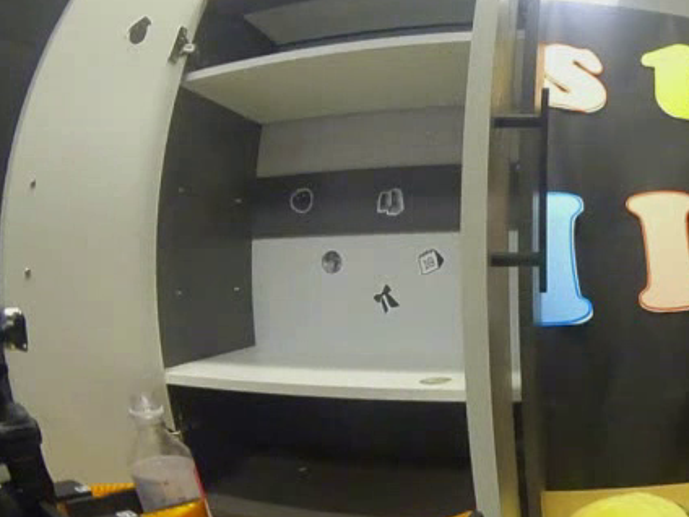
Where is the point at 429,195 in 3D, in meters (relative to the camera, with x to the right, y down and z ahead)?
(0.145, -0.122, 0.895)

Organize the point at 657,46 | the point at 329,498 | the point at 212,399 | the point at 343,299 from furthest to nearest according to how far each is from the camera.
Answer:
1. the point at 657,46
2. the point at 343,299
3. the point at 212,399
4. the point at 329,498

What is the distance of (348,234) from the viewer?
37.33 inches

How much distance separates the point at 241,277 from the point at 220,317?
10.9 centimetres

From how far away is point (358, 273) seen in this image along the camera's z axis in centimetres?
94.0

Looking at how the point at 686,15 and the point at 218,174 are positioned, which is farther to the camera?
the point at 686,15

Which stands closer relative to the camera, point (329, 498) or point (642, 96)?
point (329, 498)

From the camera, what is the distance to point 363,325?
936 millimetres

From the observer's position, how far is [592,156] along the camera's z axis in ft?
3.507

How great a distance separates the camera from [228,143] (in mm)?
925

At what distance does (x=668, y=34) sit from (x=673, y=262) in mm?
750

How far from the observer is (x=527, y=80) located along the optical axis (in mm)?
529

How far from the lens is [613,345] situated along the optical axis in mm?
984

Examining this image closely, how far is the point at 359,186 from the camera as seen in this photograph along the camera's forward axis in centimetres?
94.2

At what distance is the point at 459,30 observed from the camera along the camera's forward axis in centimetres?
83.4

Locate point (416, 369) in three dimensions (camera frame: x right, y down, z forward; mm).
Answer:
(95, 172, 704)

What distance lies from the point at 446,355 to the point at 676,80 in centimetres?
98.0

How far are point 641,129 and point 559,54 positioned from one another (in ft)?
1.013

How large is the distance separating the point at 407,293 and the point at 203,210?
0.393 meters

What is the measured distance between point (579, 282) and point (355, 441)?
1.960ft

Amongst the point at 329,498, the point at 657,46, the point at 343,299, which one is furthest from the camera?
the point at 657,46

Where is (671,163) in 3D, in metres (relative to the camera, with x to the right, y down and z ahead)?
(0.736, -0.273, 1.018)
